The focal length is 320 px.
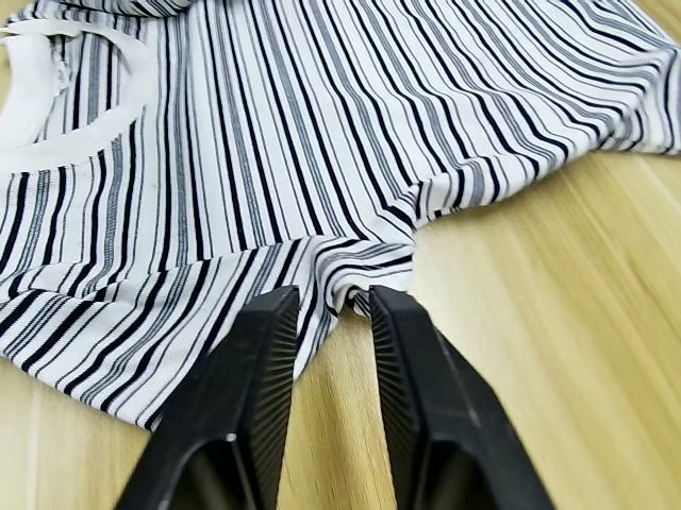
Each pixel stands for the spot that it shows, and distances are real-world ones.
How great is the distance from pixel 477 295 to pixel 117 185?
0.18 metres

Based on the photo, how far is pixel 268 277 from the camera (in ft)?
0.46

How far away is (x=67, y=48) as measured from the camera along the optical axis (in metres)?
0.21

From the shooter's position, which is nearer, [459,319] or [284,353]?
[284,353]

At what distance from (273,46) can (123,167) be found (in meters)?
0.12

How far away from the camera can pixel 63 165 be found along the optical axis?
16.3 cm

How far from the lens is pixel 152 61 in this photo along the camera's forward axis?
0.671 feet

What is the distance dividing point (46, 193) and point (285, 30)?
0.17m

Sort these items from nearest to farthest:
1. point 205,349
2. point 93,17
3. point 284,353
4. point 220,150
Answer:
1. point 284,353
2. point 205,349
3. point 220,150
4. point 93,17

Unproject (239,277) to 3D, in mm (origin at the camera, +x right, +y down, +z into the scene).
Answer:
(-43, 2, 140)

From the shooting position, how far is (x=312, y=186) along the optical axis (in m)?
0.16

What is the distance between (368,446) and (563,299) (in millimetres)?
105

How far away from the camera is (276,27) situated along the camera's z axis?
0.717 feet

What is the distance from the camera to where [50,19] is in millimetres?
220

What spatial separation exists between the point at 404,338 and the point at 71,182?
18.8 cm

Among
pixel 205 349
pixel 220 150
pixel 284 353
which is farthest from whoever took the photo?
pixel 220 150

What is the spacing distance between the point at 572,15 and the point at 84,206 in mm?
327

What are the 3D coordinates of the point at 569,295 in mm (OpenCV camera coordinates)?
(101, 10, 143)

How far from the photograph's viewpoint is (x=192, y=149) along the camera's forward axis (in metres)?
0.17

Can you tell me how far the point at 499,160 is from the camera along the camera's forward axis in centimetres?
15.5

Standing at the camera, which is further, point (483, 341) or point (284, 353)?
point (483, 341)

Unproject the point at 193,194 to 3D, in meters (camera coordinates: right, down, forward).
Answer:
(-0.072, -0.039, 0.159)

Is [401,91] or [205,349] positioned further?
[401,91]
